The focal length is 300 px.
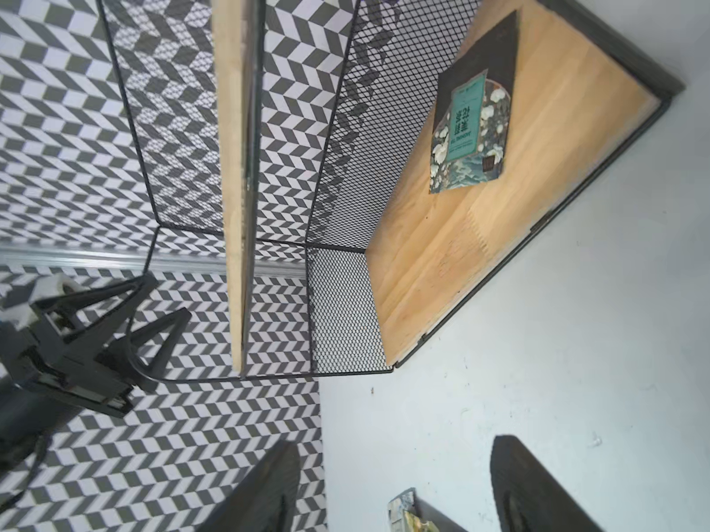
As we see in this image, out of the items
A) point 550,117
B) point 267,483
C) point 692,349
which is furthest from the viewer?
point 550,117

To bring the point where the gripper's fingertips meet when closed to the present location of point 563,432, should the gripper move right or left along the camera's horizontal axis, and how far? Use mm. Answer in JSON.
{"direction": "right", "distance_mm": 103}

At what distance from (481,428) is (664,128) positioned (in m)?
0.180

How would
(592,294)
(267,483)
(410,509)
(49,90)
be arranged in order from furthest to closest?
(49,90) > (410,509) > (592,294) > (267,483)

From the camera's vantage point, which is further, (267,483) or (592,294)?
(592,294)

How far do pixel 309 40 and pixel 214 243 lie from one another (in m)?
0.512

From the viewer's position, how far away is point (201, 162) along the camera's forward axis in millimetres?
362

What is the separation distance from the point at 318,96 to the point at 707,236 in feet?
1.543

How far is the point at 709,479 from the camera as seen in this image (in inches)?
3.85

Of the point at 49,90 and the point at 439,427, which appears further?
the point at 49,90

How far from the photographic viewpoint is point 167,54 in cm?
32.5

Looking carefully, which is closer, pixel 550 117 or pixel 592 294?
pixel 592 294

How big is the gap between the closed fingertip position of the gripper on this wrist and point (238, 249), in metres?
0.090

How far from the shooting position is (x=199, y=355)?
70.1 cm

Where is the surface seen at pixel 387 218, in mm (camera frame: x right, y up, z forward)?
(39, 50, 343)

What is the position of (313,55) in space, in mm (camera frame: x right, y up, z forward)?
(-55, 270, 423)

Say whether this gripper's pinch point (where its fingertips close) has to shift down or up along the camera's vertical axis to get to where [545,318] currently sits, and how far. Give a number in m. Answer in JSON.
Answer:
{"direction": "up", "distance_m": 0.026}

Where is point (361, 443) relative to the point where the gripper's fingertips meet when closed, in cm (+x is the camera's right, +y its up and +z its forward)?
(0.4, -16.1, 28.3)

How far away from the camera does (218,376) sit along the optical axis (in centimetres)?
69.3

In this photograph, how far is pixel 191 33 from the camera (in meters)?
0.314

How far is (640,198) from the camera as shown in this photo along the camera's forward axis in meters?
0.124

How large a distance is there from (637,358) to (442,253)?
0.140 metres

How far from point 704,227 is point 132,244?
823 millimetres

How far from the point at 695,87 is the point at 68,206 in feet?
2.598

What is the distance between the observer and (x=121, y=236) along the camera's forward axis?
0.643m

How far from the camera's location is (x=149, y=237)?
653mm

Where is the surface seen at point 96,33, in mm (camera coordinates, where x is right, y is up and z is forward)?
(-295, 246, 366)
